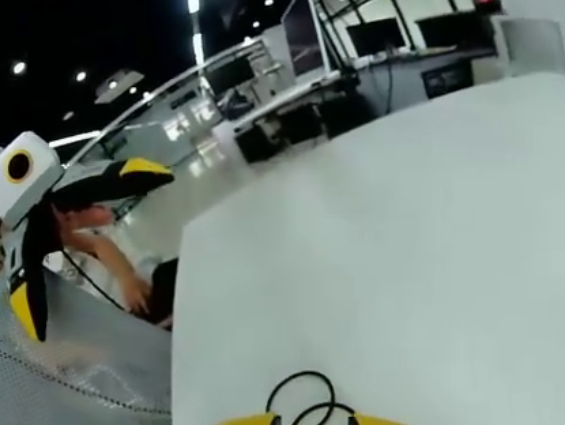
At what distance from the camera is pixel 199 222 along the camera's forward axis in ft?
1.581

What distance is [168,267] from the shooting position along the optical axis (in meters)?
0.956

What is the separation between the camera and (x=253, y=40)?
474.9cm

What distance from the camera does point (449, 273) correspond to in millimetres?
166

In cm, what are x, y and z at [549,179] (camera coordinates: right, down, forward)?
(25.4, -5.2, 19.2)

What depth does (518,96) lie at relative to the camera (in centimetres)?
42.4

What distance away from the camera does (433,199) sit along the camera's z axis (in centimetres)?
24.4

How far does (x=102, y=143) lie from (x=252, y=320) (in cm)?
599.2

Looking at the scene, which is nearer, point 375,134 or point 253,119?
point 375,134

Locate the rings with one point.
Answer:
[308,418]

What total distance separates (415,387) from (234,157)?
4.199 m

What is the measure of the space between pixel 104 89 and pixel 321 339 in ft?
16.519

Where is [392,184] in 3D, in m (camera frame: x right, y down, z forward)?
(0.118, -0.034, 0.298)

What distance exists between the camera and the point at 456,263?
170 mm

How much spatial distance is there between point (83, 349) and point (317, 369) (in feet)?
0.663

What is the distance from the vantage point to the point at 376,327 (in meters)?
0.159

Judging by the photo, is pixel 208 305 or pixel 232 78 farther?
pixel 232 78

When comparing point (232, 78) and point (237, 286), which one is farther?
point (232, 78)
